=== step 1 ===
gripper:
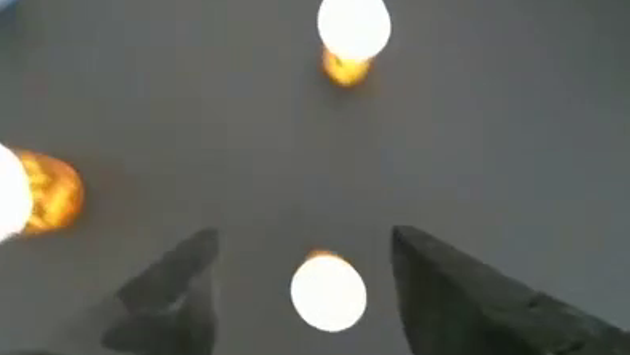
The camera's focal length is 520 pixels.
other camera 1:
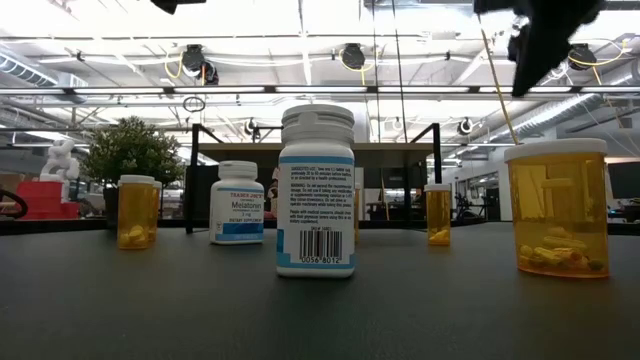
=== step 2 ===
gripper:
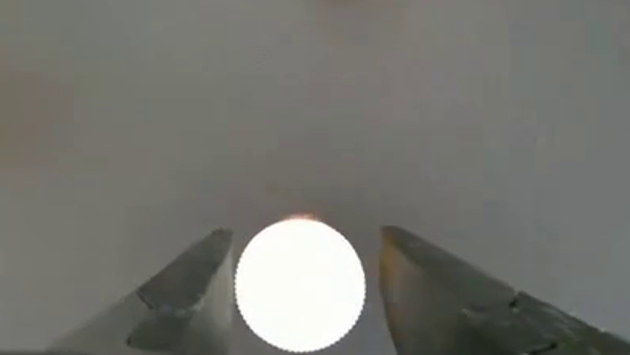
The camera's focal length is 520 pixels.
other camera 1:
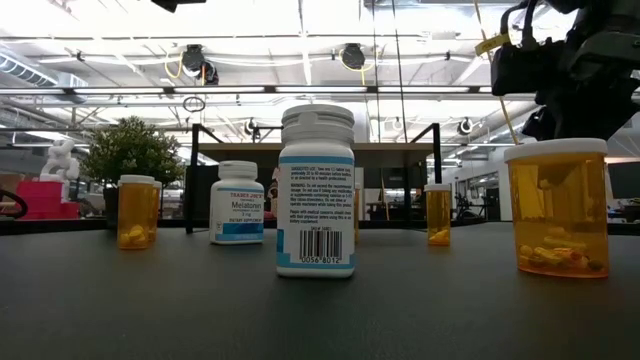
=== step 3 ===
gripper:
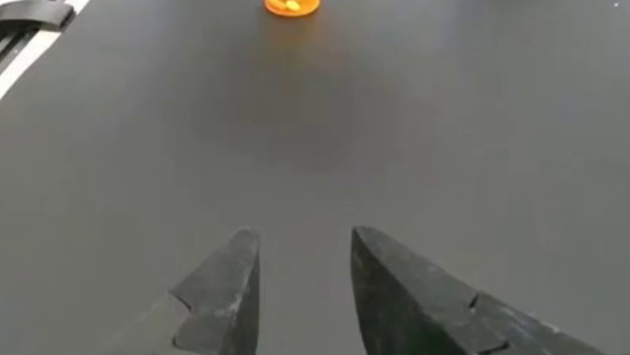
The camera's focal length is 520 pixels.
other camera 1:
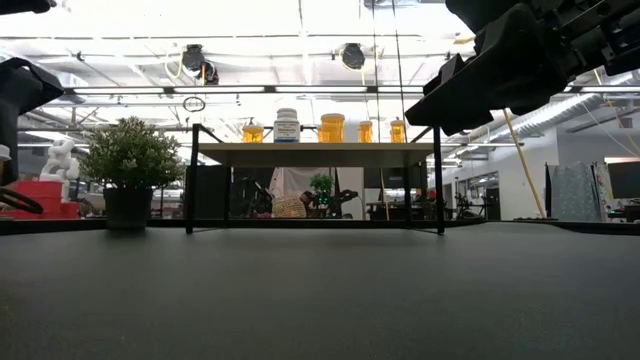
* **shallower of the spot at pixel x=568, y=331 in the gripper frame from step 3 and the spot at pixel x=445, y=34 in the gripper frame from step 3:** the spot at pixel x=568, y=331 in the gripper frame from step 3
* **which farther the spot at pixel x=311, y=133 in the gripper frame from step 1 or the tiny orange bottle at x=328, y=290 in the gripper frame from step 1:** the spot at pixel x=311, y=133 in the gripper frame from step 1
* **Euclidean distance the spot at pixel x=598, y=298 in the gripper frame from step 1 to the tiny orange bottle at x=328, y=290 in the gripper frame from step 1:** 139 millimeters
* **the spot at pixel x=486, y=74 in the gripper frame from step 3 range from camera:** 309 millimeters
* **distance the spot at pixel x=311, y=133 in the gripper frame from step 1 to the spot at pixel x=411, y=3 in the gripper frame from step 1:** 83 millimeters
